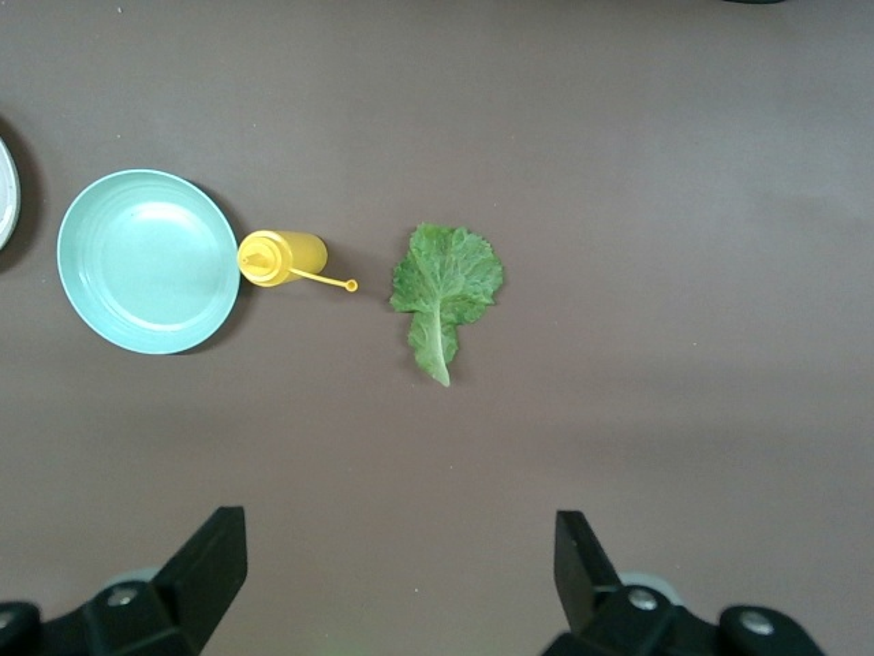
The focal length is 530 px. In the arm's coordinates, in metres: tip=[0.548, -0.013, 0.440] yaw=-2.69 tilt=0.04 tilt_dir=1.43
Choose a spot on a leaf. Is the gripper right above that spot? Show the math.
Leaf: at (451, 272)
Spot straight below the gripper: (434, 330)
Error right in the picture ≈ 0.019 m
Error up in the picture ≈ 0.062 m
Picture right, in the arm's axes = (cos(yaw), sin(yaw)) = (cos(-2.69), sin(-2.69)) = (-0.900, -0.436)
Picture up, in the arm's axes = (-sin(yaw), cos(yaw)) = (0.436, -0.900)
Move = error right × picture right + error up × picture up = 0.019 × (-0.900, -0.436) + 0.062 × (0.436, -0.900) = (0.010, -0.064) m
Target = tip + move = (0.548, -0.013) + (0.010, -0.064) = (0.558, -0.077) m
Distance to move = √(0.010² + (-0.064)²) = 0.065 m
Lined up (within 0.02 m)? 0.065 ≥ 0.02, so no
